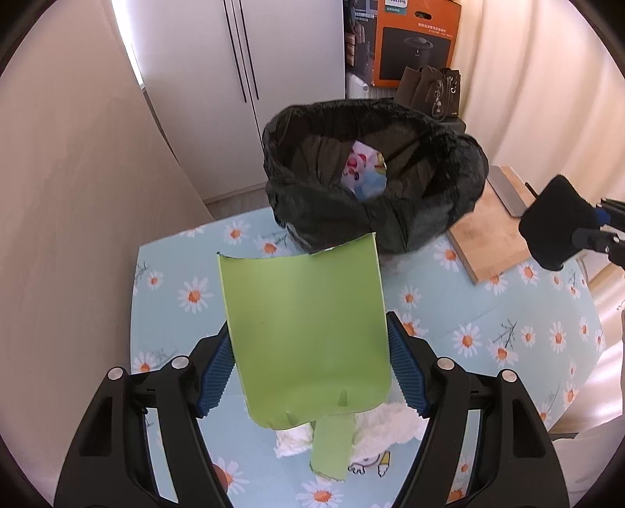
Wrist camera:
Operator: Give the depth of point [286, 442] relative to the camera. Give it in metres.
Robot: 0.21
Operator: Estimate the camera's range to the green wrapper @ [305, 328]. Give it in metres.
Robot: 0.11
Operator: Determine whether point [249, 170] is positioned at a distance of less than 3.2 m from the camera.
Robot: yes
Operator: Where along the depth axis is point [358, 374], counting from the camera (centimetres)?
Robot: 10
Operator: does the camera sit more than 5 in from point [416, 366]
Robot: no
